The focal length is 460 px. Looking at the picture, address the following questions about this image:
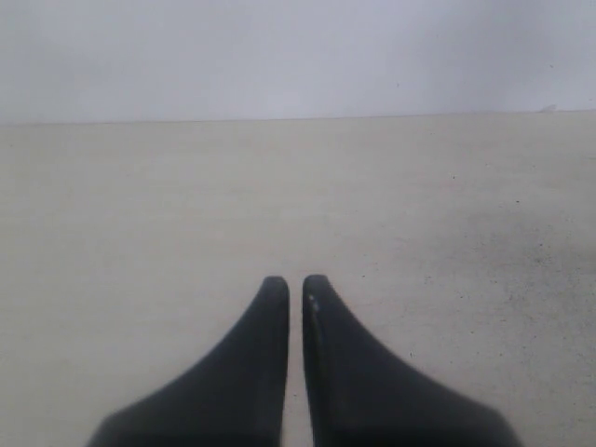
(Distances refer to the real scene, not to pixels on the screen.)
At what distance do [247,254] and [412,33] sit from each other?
373 mm

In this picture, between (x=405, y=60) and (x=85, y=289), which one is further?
(x=405, y=60)

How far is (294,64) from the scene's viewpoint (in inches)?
24.69

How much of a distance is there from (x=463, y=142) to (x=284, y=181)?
0.24 meters

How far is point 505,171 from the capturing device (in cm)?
51.6

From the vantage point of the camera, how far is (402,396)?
0.226ft

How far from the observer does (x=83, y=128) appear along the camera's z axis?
0.68 meters

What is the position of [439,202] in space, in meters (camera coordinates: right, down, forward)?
(0.147, 0.000, 0.472)

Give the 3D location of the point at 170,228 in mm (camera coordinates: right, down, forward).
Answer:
(-125, 26, 458)

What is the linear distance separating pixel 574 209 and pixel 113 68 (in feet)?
1.94

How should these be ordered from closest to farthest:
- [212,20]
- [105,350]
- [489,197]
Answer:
[105,350], [489,197], [212,20]

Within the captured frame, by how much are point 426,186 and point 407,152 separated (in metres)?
0.08

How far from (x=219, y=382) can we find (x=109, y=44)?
64.4 centimetres

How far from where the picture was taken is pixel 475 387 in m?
0.30

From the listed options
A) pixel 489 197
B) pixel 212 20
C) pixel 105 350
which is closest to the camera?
pixel 105 350

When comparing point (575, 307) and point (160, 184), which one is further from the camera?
point (160, 184)

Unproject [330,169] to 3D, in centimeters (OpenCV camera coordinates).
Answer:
(4.0, -3.9, 54.2)

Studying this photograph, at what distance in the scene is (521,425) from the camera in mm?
278

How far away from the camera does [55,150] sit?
615 mm

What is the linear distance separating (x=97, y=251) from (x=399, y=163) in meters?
0.34

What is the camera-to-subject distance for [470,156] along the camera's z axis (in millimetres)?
548

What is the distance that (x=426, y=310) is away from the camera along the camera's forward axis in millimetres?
353
